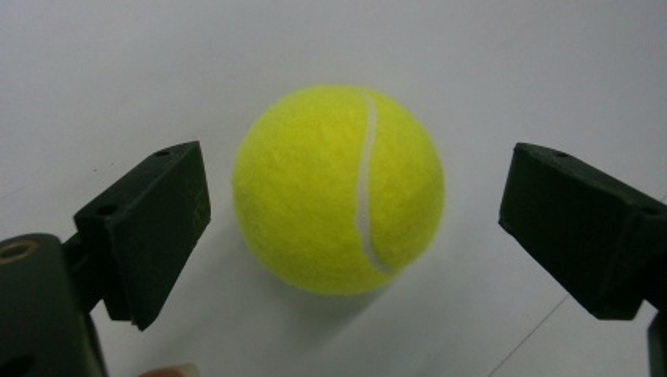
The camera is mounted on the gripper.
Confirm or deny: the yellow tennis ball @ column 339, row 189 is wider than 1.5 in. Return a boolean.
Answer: True
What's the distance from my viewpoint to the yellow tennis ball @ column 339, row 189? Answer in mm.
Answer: The camera is 80 mm from the yellow tennis ball @ column 339, row 189.
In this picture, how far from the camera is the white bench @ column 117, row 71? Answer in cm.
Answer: 14.6 cm from the camera.
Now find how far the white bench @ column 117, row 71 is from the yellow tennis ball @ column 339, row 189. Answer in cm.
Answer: Roughly 12.5 cm in a straight line.
